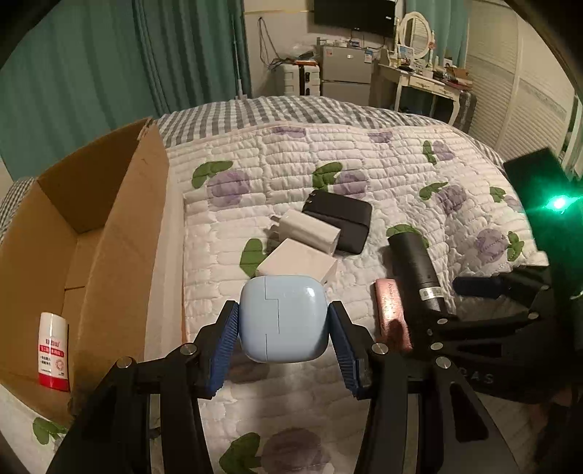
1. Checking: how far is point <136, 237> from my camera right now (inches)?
Roughly 4.0 in.
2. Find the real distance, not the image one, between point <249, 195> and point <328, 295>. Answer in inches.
approx 5.3 in
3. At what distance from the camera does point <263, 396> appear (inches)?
It's about 5.4 in away.
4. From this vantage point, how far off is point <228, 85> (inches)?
62.0 in from the camera.
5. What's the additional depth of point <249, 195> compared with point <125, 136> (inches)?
Approximately 3.6 in.
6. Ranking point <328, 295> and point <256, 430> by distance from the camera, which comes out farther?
Point <328, 295>, by depth.
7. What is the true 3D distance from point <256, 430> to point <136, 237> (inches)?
5.7 in or so.
